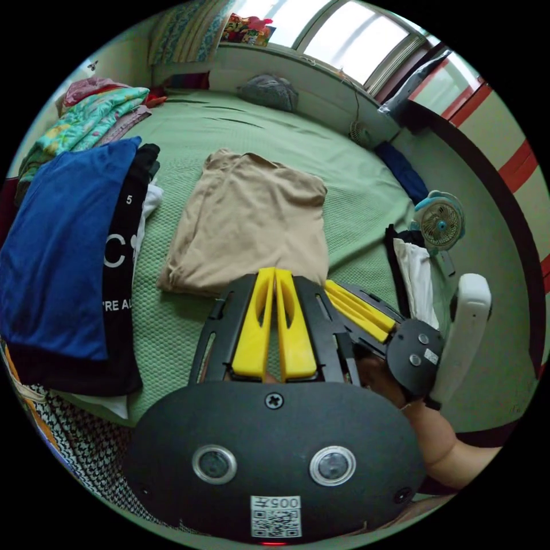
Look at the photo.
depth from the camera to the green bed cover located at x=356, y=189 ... 50.3 cm.
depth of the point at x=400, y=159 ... 93.2 cm.
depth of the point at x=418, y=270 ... 41.3 cm.
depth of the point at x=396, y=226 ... 51.5 cm.
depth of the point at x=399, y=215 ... 54.7 cm.
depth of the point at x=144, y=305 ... 18.5 cm.
